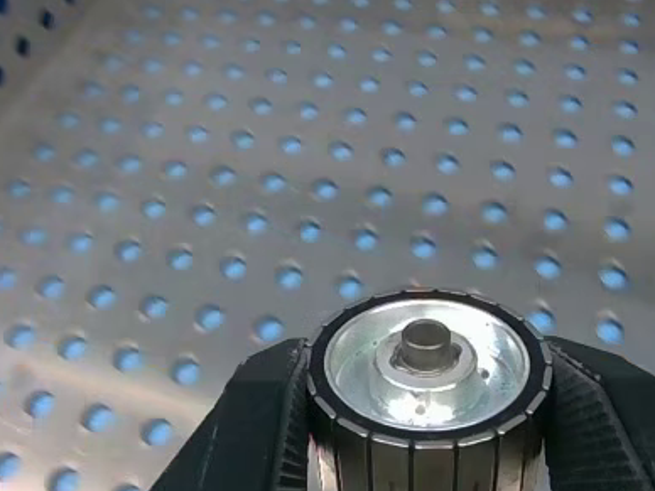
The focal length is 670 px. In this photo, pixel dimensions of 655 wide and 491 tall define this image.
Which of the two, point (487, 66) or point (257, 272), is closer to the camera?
point (257, 272)

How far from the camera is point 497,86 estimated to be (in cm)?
22.7

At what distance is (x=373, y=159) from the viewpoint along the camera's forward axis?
0.210 metres

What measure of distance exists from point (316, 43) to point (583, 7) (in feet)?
0.324

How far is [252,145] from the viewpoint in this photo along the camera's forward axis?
22.0 cm

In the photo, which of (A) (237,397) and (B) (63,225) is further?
(B) (63,225)

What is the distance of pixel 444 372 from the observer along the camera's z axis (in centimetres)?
9.2

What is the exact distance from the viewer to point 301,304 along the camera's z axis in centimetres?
17.8

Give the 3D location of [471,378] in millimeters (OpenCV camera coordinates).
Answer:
(20, 18, 91)

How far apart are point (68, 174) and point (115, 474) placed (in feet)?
0.352

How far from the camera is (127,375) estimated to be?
6.65 inches

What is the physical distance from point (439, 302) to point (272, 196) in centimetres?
10.6

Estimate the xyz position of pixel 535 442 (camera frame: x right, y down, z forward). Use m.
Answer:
(0.028, 0.027, 0.090)

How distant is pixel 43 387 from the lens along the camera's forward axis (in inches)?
6.66

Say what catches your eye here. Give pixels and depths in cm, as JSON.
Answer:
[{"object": "metal roller", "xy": [431, 410], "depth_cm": 8.8}]

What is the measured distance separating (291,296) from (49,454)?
7.0cm

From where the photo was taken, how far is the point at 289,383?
8.3 cm

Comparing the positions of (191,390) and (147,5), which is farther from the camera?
(147,5)
